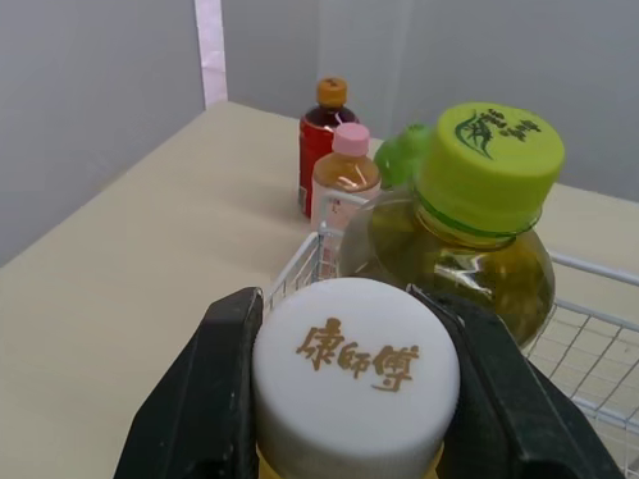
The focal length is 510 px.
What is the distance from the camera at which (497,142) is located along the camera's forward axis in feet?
0.298

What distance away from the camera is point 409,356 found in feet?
0.242

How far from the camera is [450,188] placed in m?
0.093

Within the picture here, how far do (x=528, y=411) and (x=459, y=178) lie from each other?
1.69 inches

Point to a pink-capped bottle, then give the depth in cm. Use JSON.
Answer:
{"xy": [345, 173], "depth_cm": 43.3}

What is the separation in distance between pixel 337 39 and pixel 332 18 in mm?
32

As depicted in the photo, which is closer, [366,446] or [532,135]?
[366,446]

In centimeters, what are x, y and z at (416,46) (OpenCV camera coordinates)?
(15.3, -30.4, 81.0)

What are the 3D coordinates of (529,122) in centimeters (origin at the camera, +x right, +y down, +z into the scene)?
(3.9, -2.2, 9.7)

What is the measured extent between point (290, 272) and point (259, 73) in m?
0.637

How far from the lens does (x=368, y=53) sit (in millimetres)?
834

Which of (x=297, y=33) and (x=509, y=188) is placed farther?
(x=297, y=33)

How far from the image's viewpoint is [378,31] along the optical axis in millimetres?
821

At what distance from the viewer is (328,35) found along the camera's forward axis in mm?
776

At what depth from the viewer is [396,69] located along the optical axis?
87.6 centimetres

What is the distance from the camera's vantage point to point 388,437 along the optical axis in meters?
0.066

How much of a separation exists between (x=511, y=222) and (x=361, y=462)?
0.173 ft
